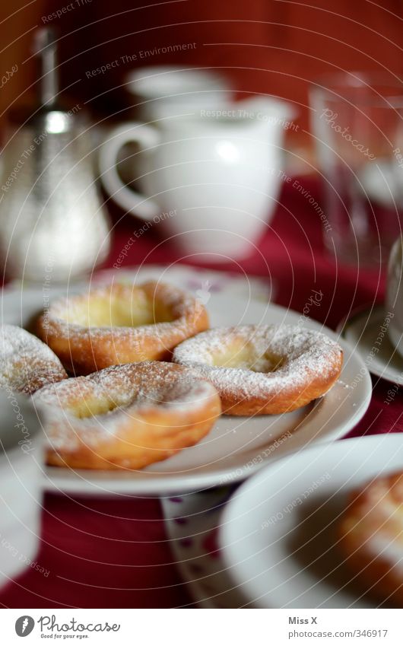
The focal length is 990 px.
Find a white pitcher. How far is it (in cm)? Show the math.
Location: (203, 174)
Opposite edges: (104, 186), (280, 163)
Span in pixels = sqrt((280 - 104)**2 + (186 - 163)**2) = 177 px
Actual span ~ 12.7 cm
Depth = focal length * actual span / span in pixels = 990 * 12.7 / 177 = 71.0 cm
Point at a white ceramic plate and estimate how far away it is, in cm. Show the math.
Location: (371, 338)
Opposite edges: (356, 313), (400, 385)
Span in pixels = sqrt((400 - 356)**2 + (385 - 313)**2) = 84 px
Actual span ~ 5.0 cm
Depth = focal length * actual span / span in pixels = 990 * 5.0 / 84 = 58.9 cm
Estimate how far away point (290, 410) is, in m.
0.523
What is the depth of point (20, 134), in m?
0.652
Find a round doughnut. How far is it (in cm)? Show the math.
Location: (126, 415)
Opposite edges: (46, 428), (219, 401)
Span in pixels = sqrt((219 - 46)**2 + (428 - 401)**2) = 175 px
Actual span ~ 8.6 cm
Depth = focal length * actual span / span in pixels = 990 * 8.6 / 175 = 48.7 cm
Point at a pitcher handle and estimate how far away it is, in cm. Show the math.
Location: (112, 173)
Opposite edges: (123, 123), (131, 214)
Span in pixels = sqrt((131 - 123)**2 + (214 - 123)**2) = 91 px
Actual span ~ 6.5 cm
Depth = focal length * actual span / span in pixels = 990 * 6.5 / 91 = 70.7 cm
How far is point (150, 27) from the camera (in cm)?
88.5
